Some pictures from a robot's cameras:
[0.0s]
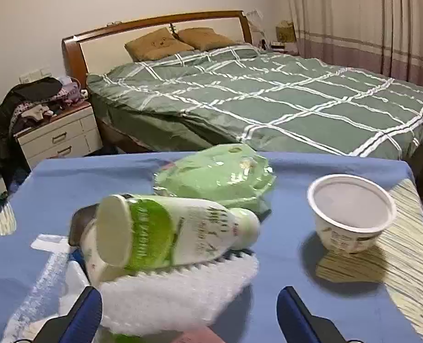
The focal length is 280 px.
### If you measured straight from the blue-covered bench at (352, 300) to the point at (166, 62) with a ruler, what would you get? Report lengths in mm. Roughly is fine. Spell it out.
two thousand fifty-three millimetres

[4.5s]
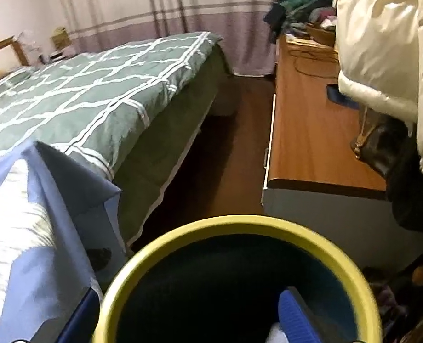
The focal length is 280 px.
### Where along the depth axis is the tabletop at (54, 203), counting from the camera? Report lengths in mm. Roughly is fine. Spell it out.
two hundred ninety-three millimetres

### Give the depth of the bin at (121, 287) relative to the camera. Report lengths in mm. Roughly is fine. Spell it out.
two hundred twenty-one millimetres

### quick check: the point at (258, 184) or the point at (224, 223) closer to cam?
the point at (224, 223)

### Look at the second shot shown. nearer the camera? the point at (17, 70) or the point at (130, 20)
the point at (17, 70)

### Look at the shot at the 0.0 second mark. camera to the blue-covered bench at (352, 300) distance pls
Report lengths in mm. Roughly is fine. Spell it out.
two hundred eleven millimetres

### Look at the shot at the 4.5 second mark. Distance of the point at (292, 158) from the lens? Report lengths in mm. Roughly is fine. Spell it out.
five hundred sixty-six millimetres

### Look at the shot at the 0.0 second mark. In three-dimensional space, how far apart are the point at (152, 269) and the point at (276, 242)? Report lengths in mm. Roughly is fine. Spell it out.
one hundred fifty-four millimetres

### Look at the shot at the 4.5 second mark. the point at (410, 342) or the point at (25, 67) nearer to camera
the point at (410, 342)

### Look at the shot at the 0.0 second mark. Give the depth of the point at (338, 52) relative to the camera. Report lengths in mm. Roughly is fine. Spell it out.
two thousand six hundred ninety-eight millimetres

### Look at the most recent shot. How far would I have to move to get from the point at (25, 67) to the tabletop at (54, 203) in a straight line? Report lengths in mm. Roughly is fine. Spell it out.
two thousand six hundred seven millimetres

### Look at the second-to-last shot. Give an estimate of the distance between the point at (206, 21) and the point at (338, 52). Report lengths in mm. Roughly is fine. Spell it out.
one thousand four hundred thirty-seven millimetres

